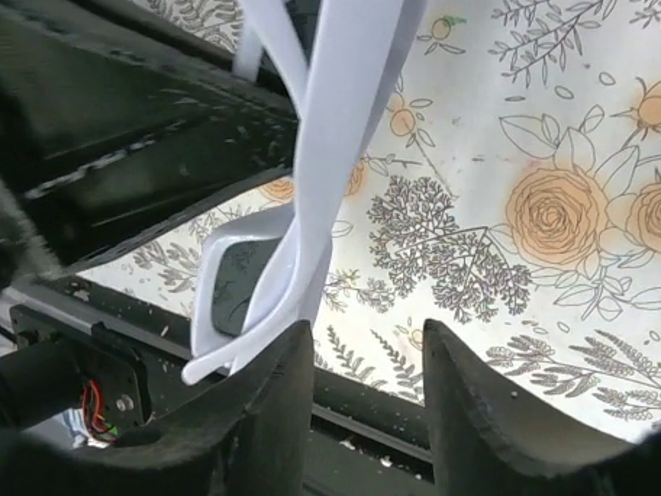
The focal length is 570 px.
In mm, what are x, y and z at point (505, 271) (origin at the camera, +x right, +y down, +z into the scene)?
(75, 10, 238)

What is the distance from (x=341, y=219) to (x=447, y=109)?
0.260ft

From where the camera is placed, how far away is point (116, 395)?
0.465 metres

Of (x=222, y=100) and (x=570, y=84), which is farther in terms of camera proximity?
(x=570, y=84)

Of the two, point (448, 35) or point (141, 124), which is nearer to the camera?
point (141, 124)

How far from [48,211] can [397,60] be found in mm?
94

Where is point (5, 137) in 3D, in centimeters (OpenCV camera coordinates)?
(-7.4, -2.5, 13.4)

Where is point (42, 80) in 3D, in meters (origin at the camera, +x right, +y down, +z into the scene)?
(-0.064, -0.037, 0.132)

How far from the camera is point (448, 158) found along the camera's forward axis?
9.53 inches

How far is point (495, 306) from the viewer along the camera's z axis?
0.806ft

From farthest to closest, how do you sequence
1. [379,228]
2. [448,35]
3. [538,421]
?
[379,228], [448,35], [538,421]

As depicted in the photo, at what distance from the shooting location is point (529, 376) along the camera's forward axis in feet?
0.797

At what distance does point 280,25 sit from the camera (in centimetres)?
13.8

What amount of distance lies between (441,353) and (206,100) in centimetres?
8.3

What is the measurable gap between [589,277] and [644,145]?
54 millimetres

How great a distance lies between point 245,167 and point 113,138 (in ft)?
0.109

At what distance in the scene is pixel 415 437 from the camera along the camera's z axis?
29.5 centimetres

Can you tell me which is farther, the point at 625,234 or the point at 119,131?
the point at 625,234

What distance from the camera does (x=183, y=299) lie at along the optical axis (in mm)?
388

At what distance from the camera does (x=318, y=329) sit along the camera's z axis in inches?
12.48

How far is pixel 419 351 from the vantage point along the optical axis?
0.277m

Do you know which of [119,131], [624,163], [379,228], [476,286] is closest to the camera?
[119,131]
